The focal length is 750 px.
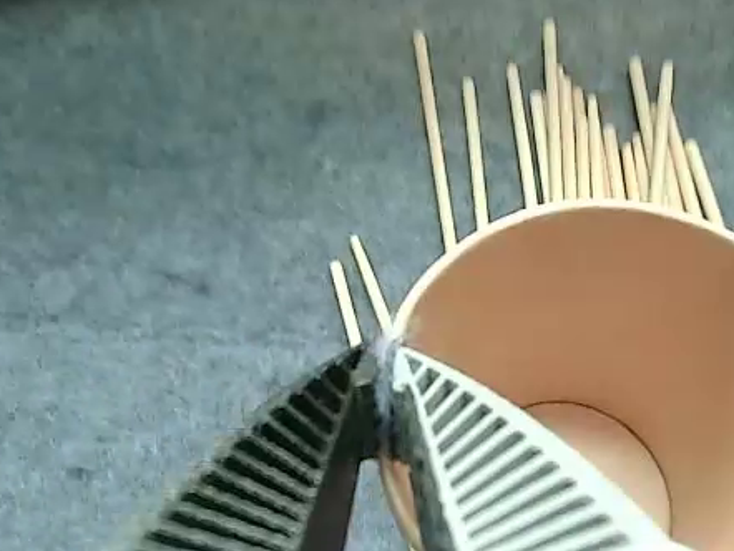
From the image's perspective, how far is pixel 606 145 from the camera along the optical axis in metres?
0.31

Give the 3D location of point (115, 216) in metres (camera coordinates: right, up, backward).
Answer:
(-0.124, 0.029, -0.383)

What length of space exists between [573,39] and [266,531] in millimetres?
285

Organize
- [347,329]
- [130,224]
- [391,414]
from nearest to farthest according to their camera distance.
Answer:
[391,414] → [347,329] → [130,224]

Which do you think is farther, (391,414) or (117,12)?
(117,12)

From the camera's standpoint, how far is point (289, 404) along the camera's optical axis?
11.7cm

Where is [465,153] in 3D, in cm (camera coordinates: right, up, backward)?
(4.4, 5.5, -33.2)

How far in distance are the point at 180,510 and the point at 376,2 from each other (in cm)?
30.4

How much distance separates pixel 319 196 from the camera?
35.2 centimetres

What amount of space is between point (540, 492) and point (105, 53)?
36.6 centimetres

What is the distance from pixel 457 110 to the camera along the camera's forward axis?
0.34 metres

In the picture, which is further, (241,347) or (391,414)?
(241,347)

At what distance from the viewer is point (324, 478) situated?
4.08 inches

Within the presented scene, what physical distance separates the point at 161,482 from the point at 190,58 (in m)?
0.20

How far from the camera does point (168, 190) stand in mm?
376

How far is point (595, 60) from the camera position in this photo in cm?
31.8

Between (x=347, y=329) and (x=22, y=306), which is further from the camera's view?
(x=22, y=306)

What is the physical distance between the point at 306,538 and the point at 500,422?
0.03m

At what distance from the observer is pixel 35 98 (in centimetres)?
40.3

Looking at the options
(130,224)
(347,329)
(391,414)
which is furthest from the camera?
(130,224)

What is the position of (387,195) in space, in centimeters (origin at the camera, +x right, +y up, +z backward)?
(0.9, 3.7, -34.2)

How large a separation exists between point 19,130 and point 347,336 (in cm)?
21.0

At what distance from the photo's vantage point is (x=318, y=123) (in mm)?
356
